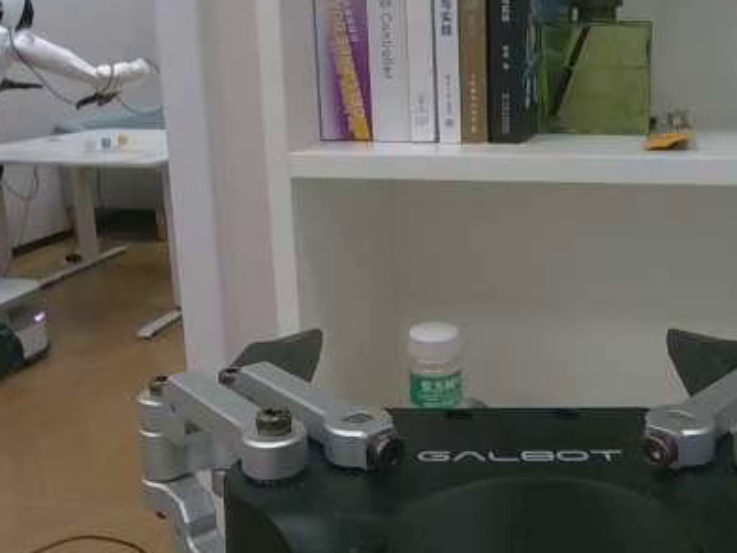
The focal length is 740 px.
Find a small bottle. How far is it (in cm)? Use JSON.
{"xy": [437, 369], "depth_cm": 55.9}
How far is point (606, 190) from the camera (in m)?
0.73
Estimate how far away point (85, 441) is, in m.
2.22
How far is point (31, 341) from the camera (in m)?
2.72
